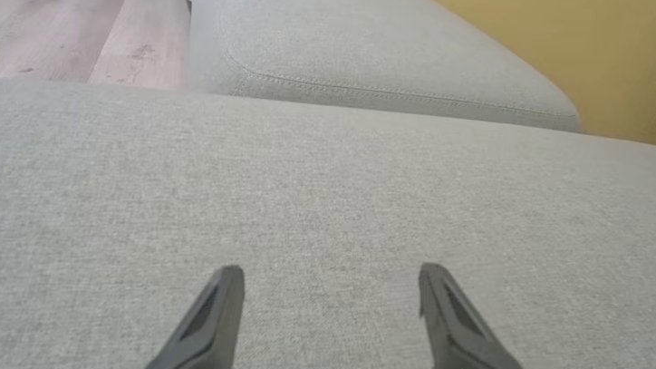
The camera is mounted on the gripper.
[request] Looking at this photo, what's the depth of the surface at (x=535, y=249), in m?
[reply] 0.228
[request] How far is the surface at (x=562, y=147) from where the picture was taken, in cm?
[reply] 39.4
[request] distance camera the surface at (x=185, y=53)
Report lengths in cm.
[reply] 144.4
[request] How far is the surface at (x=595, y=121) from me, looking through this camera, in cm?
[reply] 71.8
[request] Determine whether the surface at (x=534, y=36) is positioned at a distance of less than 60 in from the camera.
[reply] yep
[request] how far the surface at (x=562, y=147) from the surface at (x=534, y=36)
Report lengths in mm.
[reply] 564
